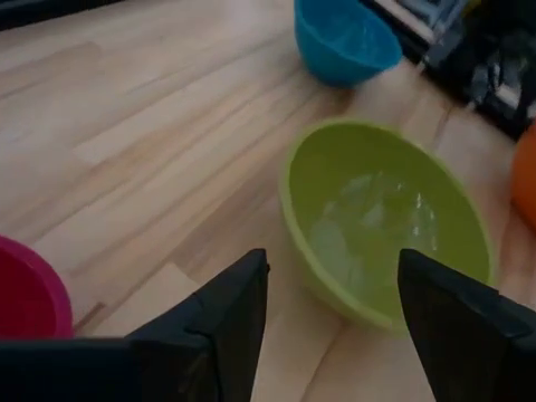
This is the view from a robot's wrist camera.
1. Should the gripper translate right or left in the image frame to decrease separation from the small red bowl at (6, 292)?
left
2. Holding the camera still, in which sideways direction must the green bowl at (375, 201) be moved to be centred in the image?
left
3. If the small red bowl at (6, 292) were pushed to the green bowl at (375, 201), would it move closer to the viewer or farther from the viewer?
farther
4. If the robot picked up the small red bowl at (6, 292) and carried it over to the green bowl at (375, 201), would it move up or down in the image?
up
